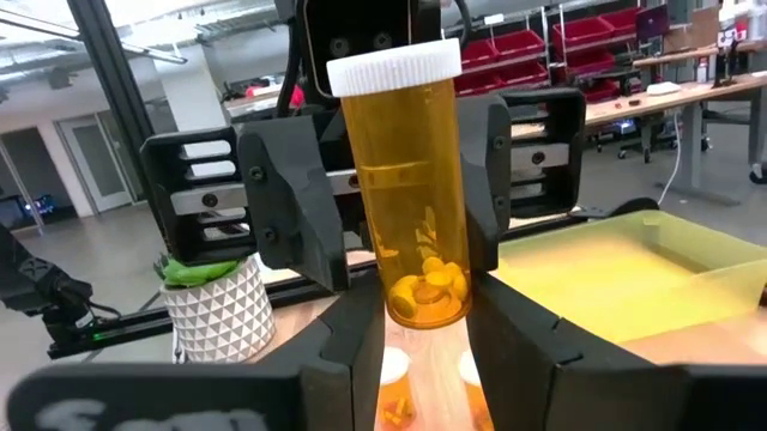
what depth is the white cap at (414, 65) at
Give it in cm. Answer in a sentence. The estimated depth of the white cap at (414, 65) from the camera is 7.3 cm.
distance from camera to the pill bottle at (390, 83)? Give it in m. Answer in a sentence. Seen from the camera, the pill bottle at (390, 83) lies at a depth of 0.074 m.
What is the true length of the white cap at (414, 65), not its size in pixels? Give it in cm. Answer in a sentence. The longest side of the white cap at (414, 65) is approximately 2.6 cm.
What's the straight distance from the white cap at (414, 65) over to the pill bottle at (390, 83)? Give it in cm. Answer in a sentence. From the white cap at (414, 65) to the pill bottle at (390, 83) it is 0.6 cm.
